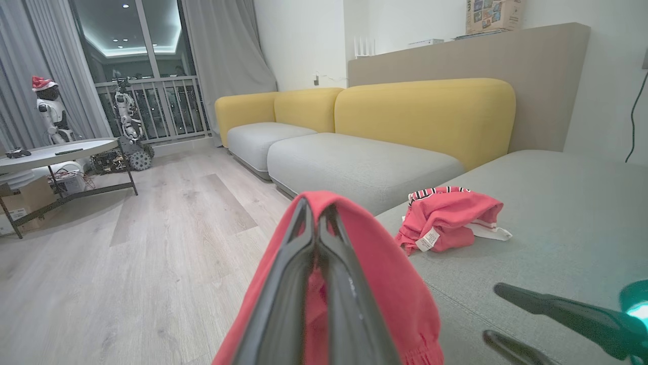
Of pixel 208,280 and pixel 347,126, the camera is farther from pixel 347,126.
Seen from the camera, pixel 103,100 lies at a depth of 292 centimeters.
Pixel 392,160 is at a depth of 109 centimeters.
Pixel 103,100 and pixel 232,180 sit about 226 centimeters from each other.
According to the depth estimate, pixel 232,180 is 214 centimeters from the camera.
